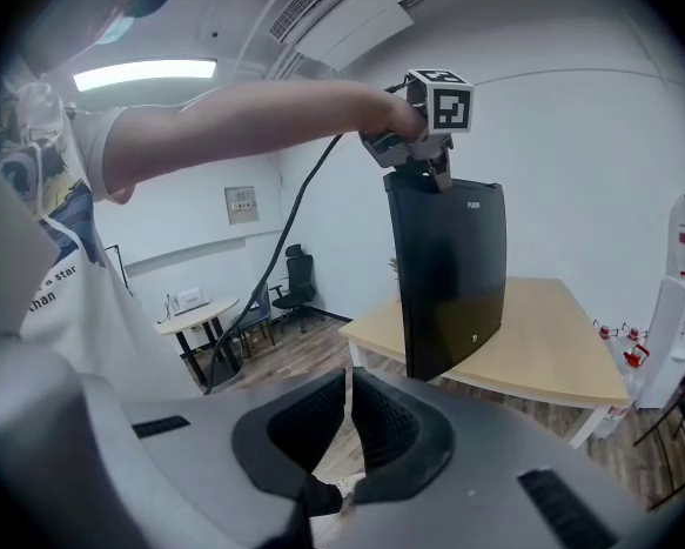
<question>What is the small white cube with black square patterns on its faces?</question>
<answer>A fiducial marker cube</answer>
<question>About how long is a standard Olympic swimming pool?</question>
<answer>A standard Olympic swimming pool is 50 metres long.</answer>
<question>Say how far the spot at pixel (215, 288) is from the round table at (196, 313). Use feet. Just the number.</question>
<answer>2.7</answer>
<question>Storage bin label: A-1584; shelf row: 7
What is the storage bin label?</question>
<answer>The storage bin label is A-1584.</answer>
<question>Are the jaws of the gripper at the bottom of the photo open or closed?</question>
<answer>The gripper is nearly closed, with only a narrow gap between its jaws.</answer>
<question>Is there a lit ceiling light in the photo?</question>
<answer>Yes, a ceiling light is lit.</answer>
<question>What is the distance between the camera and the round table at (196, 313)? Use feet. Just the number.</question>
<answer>4.7</answer>
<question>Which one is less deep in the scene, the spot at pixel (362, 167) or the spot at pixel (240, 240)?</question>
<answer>spot at pixel (362, 167)</answer>
